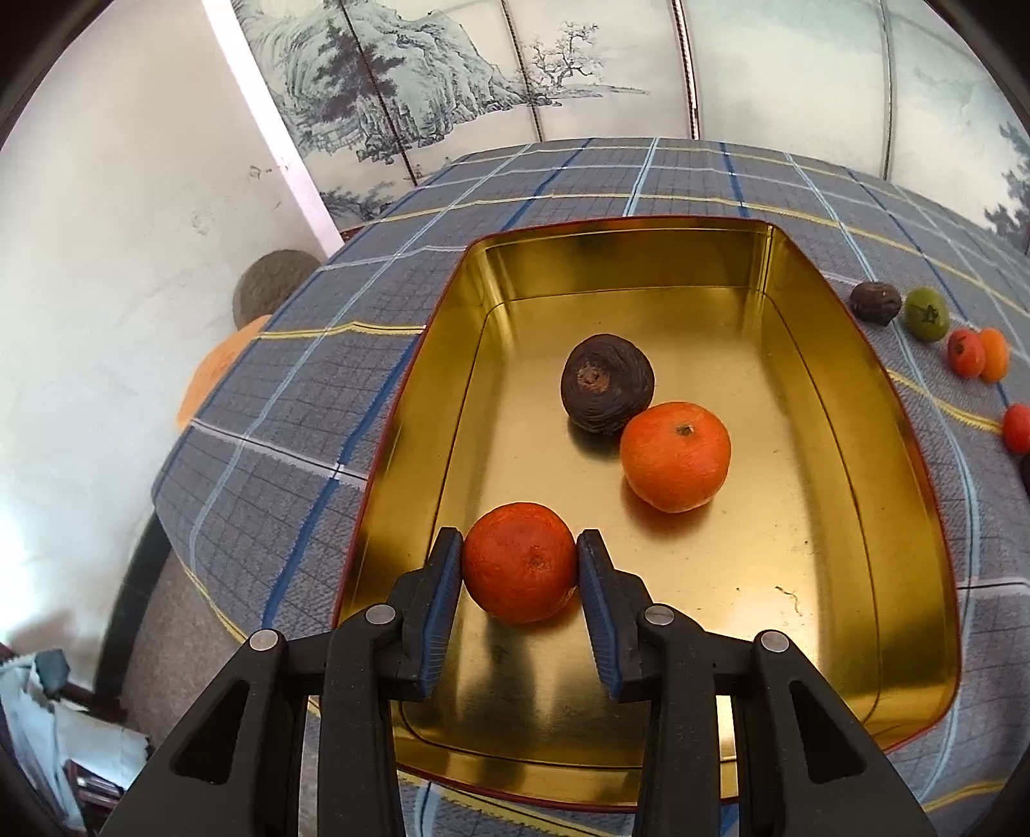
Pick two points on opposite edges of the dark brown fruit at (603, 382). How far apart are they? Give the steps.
True size ≈ 3.9 cm
Endpoints: (568, 414), (640, 351)
Apparent size = sqrt((640 - 568)^2 + (414 - 351)^2) = 96 px
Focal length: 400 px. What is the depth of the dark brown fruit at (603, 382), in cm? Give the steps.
Depth = focal length * true size / apparent size = 400 * 3.9 / 96 = 16.2 cm
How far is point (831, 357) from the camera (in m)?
0.13
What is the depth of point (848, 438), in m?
0.12
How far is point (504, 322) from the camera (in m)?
0.22
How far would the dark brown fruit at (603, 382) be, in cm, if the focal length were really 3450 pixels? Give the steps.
Depth = focal length * true size / apparent size = 3450 * 3.9 / 96 = 140.2 cm
